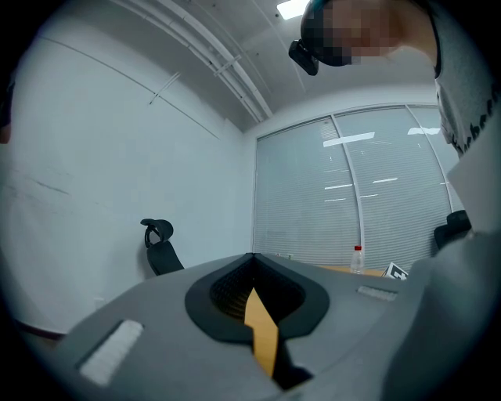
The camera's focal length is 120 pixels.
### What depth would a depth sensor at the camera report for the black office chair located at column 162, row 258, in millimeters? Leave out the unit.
549

